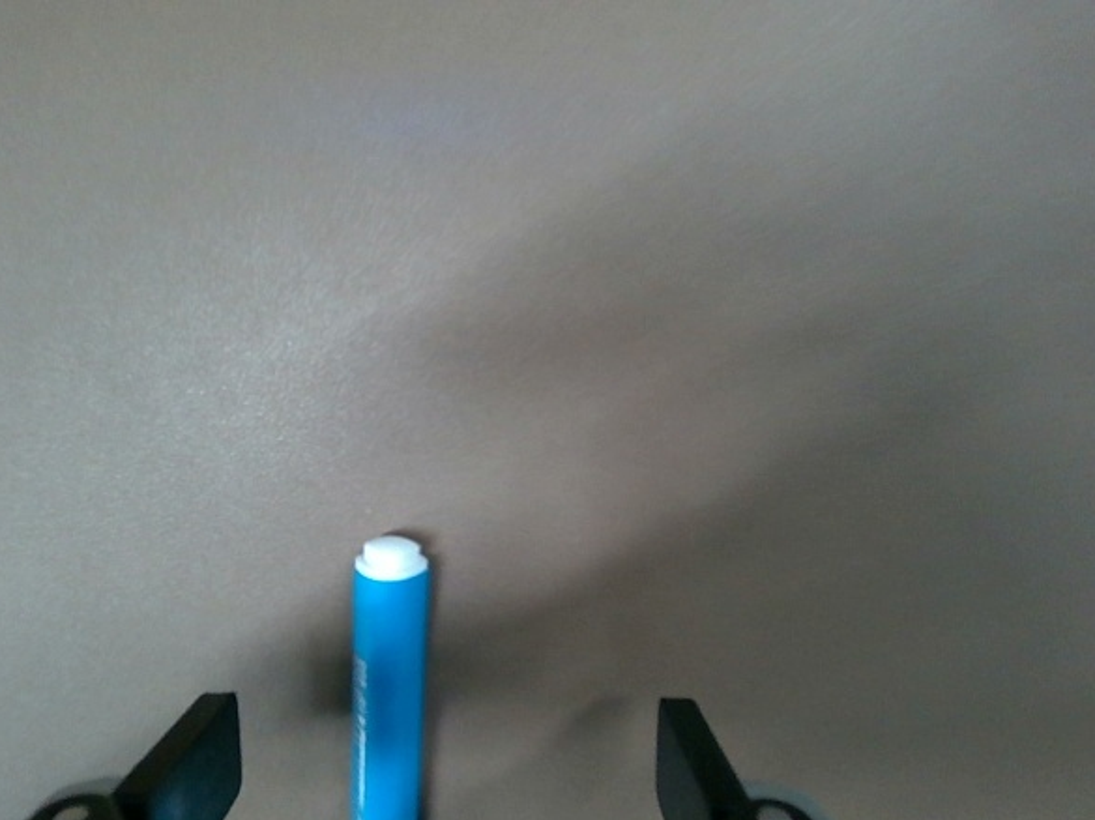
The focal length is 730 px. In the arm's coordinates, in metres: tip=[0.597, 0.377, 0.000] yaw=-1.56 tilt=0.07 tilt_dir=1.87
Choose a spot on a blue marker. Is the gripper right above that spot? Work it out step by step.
Blue marker: pixel (392, 731)
Where the gripper would land: (458, 708)
Gap right in the picture ≈ -0.014 m
Gap up in the picture ≈ -0.001 m
Picture right, in the arm's axes = (cos(yaw), sin(yaw)) = (cos(-1.56), sin(-1.56)) = (0.011, -1.000)
Picture up, in the arm's axes = (-sin(yaw), cos(yaw)) = (1.000, 0.011)
Move = gap right × picture right + gap up × picture up = -0.014 × (0.011, -1.000) + (-0.001) × (1.000, 0.011) = (-0.001, 0.014) m
Goal = tip + move = (0.597, 0.377) + (-0.001, 0.014) = (0.596, 0.391) m
Length of the move = √((-0.001)² + 0.014²) = 0.014 m
Lined up (within 0.02 m)? 0.014 < 0.02, so yes
